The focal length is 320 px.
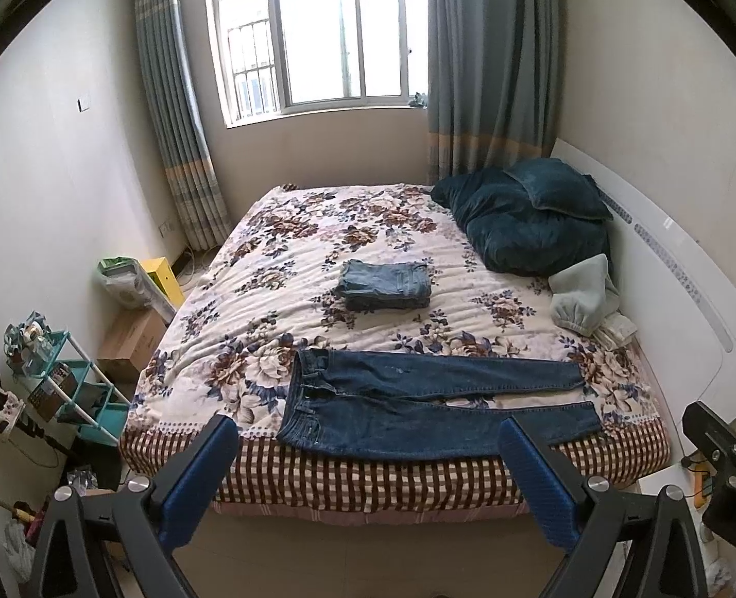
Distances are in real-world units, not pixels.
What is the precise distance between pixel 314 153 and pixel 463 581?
2376 mm

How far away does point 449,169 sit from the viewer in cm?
188.6

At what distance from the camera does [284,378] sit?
0.89 metres

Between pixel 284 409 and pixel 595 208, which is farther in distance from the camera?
pixel 595 208

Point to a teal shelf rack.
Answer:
(76, 391)

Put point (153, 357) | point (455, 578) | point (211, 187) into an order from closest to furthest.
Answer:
point (455, 578), point (153, 357), point (211, 187)

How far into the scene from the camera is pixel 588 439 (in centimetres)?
65.1

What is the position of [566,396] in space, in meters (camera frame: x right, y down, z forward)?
(0.588, 0.278, 0.771)

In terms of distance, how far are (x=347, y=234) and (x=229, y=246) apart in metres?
0.60

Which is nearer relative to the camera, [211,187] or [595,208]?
[595,208]

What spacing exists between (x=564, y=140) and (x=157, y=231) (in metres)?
2.85

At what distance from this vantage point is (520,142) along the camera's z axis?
1.71m

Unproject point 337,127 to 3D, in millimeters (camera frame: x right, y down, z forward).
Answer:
(-192, -1094, 1805)

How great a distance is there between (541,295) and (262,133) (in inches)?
75.37

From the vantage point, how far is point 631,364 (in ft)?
2.76

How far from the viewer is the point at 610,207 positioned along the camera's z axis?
3.784 ft

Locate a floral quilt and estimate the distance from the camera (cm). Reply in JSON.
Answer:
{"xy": [365, 232], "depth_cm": 146.3}

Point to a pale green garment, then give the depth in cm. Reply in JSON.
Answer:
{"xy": [581, 299], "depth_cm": 96.3}

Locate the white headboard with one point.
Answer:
(700,304)

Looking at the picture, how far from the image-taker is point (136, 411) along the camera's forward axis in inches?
31.93

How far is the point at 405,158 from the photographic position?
75.50 inches
